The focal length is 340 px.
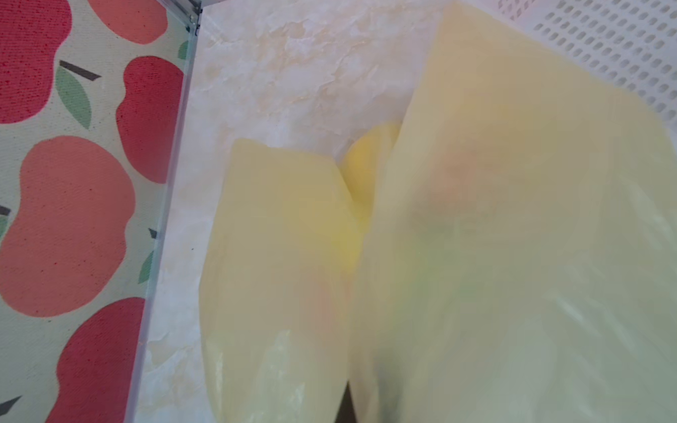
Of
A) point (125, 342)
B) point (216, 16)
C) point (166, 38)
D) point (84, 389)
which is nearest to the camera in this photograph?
point (84, 389)

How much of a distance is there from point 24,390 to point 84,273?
110mm

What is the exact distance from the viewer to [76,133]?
431 mm

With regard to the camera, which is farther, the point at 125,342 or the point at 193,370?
the point at 125,342

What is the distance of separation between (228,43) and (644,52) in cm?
50.7

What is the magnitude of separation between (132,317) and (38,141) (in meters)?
0.230

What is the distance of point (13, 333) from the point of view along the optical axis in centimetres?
38.0

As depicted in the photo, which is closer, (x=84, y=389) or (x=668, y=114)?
(x=668, y=114)

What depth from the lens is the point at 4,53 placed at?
36.9 cm

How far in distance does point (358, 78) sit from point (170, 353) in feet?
1.205

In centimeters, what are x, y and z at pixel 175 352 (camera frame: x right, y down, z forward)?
(-18.0, 14.4, 41.9)

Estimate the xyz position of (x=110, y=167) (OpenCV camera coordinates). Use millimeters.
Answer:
(-293, -57, 469)

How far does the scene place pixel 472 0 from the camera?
0.249 m

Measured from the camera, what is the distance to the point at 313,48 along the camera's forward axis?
17.16 inches

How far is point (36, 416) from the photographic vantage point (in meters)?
0.398

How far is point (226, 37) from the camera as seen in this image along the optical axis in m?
0.499

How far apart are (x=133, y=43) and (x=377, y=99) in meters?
0.377

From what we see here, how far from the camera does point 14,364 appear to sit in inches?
15.00

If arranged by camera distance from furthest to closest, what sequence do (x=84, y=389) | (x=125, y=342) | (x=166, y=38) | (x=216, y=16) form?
(x=166, y=38) > (x=216, y=16) > (x=125, y=342) > (x=84, y=389)

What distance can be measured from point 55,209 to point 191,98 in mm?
200

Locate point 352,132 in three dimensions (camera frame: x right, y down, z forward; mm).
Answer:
(17, -87, 387)

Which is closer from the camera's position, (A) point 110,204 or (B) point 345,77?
(B) point 345,77

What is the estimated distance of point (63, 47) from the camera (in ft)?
1.375
